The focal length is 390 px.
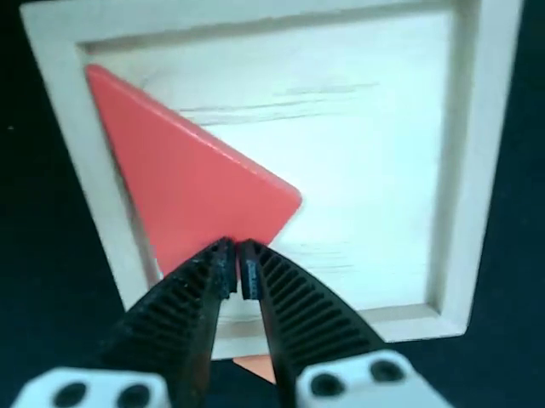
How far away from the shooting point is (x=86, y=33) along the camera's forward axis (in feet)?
0.314

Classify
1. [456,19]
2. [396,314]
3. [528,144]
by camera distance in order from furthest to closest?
[396,314]
[528,144]
[456,19]

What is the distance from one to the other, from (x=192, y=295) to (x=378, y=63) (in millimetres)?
79

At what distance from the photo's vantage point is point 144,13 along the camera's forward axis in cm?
9.5

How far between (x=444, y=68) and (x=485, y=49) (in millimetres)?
11

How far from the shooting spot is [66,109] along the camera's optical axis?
0.103 meters

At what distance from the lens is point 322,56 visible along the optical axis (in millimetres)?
103

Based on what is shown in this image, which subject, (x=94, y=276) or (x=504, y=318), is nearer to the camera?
(x=94, y=276)

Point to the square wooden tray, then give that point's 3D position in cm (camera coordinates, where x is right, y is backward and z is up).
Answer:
(477, 170), at (6.4, -11.8, 0.9)

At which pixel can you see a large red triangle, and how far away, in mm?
[188,195], 115 mm

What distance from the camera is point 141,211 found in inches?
4.61

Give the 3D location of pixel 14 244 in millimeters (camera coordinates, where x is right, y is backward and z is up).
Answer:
(-80, -123, -15)

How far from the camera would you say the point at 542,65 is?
0.361ft

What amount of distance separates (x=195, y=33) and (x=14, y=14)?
0.146 feet

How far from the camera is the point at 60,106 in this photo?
0.336ft

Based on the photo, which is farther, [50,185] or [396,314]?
[396,314]

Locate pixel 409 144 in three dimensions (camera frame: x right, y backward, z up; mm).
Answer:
(42, -115, 16)

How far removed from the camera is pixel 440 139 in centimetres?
11.4

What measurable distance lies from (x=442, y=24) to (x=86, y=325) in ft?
0.484
